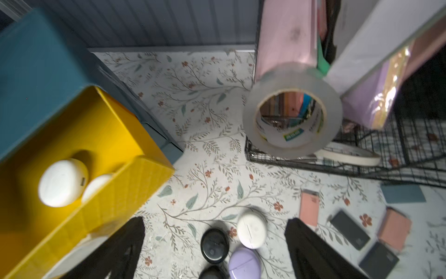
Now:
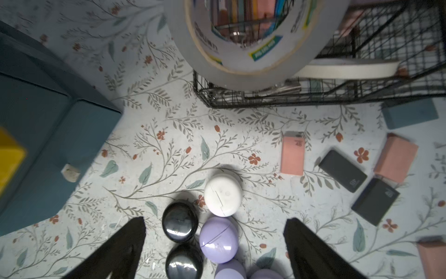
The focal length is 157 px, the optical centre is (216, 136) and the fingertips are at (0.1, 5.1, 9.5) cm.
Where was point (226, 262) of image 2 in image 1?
out of view
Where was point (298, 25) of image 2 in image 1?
[313, 128]
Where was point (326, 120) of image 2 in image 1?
[336, 186]
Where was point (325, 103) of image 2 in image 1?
[335, 173]
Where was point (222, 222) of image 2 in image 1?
[249, 253]
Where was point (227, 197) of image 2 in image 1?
[255, 232]
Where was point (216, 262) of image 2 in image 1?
out of view
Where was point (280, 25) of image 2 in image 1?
[303, 122]
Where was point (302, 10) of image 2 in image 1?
[316, 121]
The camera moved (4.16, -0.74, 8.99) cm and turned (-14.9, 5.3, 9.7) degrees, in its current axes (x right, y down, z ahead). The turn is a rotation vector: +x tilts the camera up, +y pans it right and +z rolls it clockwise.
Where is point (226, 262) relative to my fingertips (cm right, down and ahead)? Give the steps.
Same point in image 1: out of view, so can't triangulate
Depth by eye ≈ 19.1 cm
Right of the camera ≈ 1.3 cm
Down from the camera ≈ 14.3 cm
From the fingertips = (right, down, depth) - fingertips = (1.3, 14.3, 19.1) - (0.1, 5.1, 9.5) = (1.2, 9.2, 9.6) cm
Is that point where the fingertips would close? no
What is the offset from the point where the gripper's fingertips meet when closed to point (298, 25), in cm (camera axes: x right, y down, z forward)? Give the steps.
Same point in image 1: (313, 128)
Lens distortion: small, but non-square pixels can throw off triangulation
Depth by eye ≈ 11.1 cm
Right of the camera ≈ 5.9 cm
Down from the camera ≈ -7.4 cm
From the fingertips = (right, down, depth) - fingertips = (5.9, -7.4, 11.1) - (0.1, 5.1, 9.5) = (5.8, -12.5, 1.6) cm
Is that point where the fingertips would close? no
